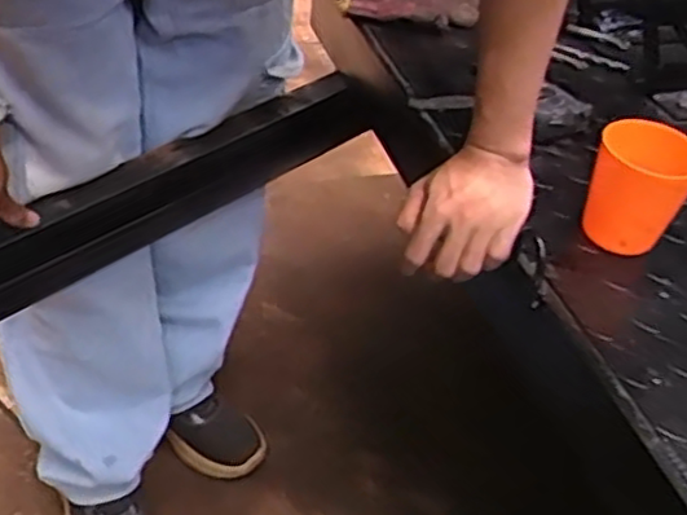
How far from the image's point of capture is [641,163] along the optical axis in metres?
0.57

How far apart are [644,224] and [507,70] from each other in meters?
0.15

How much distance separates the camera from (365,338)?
46.69 inches

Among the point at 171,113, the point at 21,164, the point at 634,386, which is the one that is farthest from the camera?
the point at 171,113

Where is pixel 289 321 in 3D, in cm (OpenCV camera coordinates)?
(-8.6, 10.1, 127.8)

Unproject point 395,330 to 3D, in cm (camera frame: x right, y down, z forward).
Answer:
(7.3, 10.3, 114.2)

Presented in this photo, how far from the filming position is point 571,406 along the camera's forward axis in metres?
0.57

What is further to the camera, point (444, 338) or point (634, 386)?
point (444, 338)

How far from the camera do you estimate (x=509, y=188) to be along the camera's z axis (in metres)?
0.66

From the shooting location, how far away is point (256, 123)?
36.89 inches

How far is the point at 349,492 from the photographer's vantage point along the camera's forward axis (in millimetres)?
1162

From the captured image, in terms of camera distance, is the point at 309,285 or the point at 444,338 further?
the point at 309,285

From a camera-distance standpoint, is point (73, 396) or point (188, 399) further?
point (188, 399)

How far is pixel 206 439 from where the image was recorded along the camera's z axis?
109.8cm

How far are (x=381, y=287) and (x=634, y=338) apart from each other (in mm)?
617

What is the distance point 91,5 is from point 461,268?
1.218 feet

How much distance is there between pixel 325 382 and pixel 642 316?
69.4cm

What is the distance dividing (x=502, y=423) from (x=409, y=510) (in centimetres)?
18.9

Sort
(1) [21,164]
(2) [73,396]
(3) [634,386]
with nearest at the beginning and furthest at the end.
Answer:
1. (3) [634,386]
2. (1) [21,164]
3. (2) [73,396]

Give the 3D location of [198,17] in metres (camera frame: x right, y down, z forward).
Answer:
(-0.129, -0.213, 0.728)

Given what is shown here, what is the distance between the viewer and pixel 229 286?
103.8cm

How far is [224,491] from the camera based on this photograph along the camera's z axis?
1087 millimetres

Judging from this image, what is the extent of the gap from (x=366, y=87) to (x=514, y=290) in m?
0.37
